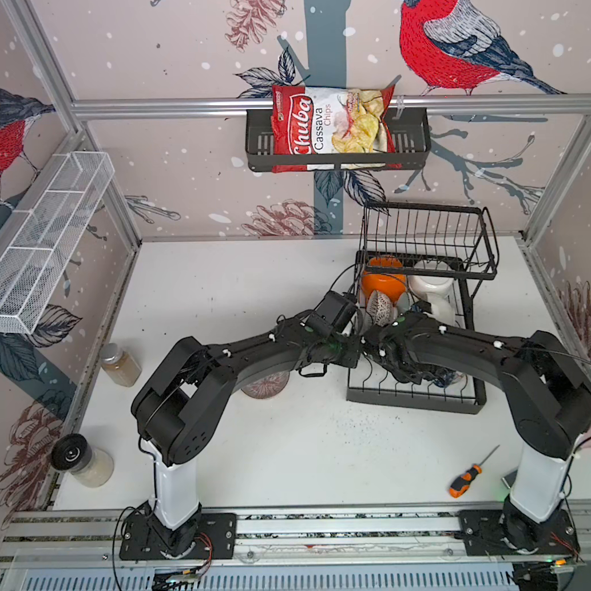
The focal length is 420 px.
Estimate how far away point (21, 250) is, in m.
0.751
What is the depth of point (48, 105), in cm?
90.2
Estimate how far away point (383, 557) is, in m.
0.733
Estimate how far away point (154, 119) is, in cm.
100.9
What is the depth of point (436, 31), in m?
0.861
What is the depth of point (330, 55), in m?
0.898
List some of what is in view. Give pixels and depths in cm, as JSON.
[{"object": "glass jar with amber contents", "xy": [118, 364], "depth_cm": 88.2}, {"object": "orange handled screwdriver", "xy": [461, 485], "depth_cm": 79.0}, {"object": "black round lid", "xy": [71, 444], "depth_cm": 74.2}, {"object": "red cassava chips bag", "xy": [304, 119], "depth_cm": 88.2}]
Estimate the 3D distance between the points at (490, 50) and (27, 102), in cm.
96.1
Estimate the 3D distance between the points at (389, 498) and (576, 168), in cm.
91.0
